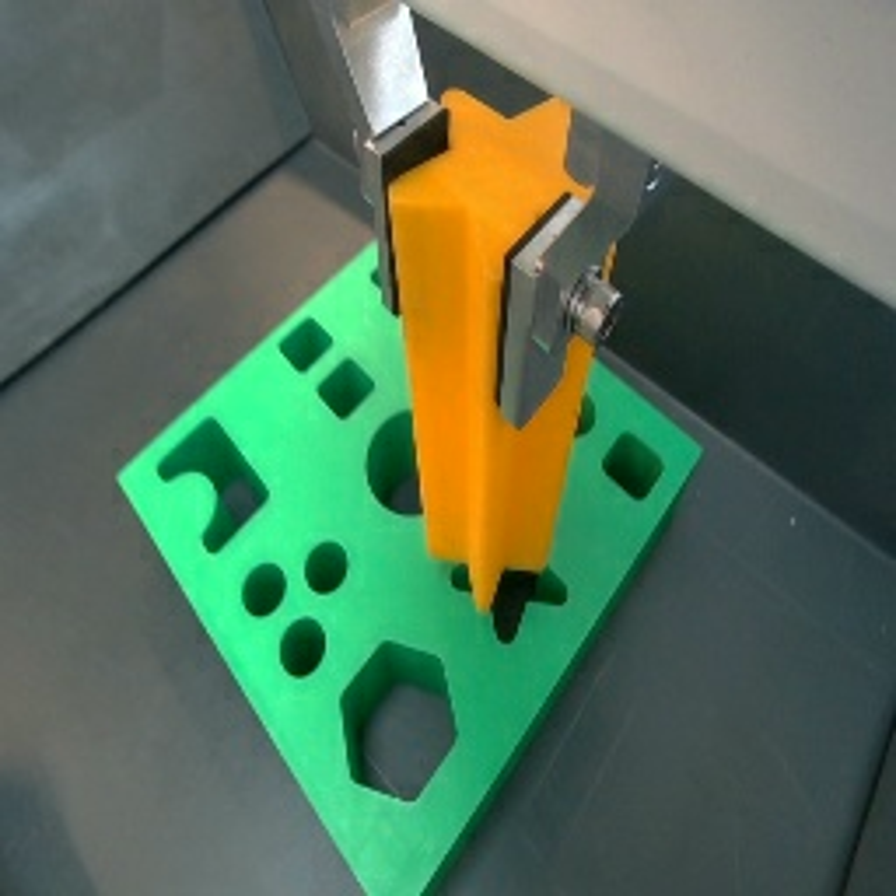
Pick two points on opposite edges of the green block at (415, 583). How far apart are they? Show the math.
Physical span ≈ 24.0 cm
Endpoints: (168, 427), (564, 678)
Apparent span = √((564 − 168)² + (678 − 427)²) = 469 px
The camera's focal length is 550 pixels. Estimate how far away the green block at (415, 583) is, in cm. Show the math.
Distance = focal length × physical span ÷ apparent span = 550 × 24.0 ÷ 469 = 28.1 cm
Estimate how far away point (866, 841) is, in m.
0.246
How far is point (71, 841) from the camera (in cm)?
27.0
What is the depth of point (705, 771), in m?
0.270
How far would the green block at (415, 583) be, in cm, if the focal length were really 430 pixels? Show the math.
Distance = focal length × physical span ÷ apparent span = 430 × 24.0 ÷ 469 = 22.0 cm
